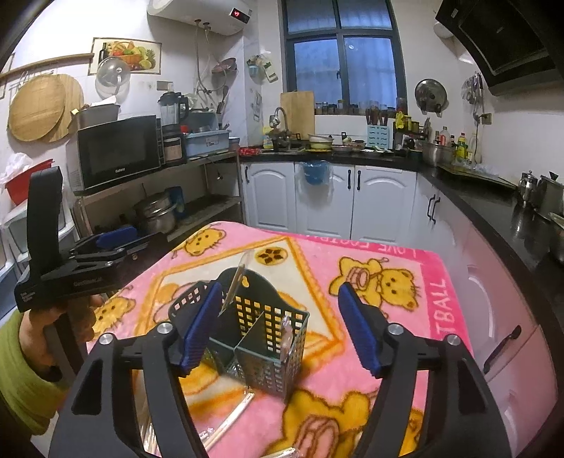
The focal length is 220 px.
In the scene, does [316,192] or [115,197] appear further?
[316,192]

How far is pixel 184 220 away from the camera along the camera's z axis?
4.128 ft

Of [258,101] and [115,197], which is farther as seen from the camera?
[258,101]

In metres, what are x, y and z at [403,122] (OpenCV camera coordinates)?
(0.971, -0.863, 1.344)

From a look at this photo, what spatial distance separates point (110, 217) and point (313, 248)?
1.189m

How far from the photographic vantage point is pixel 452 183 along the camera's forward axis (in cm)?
62.9

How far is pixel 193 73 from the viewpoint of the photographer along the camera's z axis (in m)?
1.310

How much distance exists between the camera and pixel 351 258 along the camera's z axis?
552 mm

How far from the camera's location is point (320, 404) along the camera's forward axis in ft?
0.726

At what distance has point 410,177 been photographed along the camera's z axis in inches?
44.77

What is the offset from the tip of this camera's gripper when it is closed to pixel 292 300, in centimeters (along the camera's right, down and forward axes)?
(2.4, 10.4, 29.8)

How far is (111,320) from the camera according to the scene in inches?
13.84

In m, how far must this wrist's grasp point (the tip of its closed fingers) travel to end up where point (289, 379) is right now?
0.181

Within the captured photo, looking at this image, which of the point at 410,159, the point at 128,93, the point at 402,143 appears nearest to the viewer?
the point at 128,93

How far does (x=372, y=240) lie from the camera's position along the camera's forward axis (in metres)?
1.431

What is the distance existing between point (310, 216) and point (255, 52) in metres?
1.666

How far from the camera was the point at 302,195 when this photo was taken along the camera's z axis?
1500 millimetres

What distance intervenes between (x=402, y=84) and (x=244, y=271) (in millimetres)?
2017

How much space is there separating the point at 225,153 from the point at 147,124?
758 mm

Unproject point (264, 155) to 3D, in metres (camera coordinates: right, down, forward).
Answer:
(-0.110, -0.545, 1.478)

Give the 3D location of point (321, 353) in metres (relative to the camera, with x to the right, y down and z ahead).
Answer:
(0.067, 0.197, 0.305)

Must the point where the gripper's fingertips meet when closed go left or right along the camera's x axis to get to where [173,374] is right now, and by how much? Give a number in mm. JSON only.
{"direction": "left", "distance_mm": 37}

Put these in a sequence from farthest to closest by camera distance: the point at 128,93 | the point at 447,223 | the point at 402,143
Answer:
the point at 402,143
the point at 128,93
the point at 447,223

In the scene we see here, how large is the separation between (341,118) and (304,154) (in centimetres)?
66.5

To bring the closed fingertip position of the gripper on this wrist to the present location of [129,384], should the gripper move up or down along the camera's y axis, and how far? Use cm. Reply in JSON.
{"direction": "down", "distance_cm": 2.5}

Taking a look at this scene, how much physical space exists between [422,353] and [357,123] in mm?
1917

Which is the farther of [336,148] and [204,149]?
[336,148]
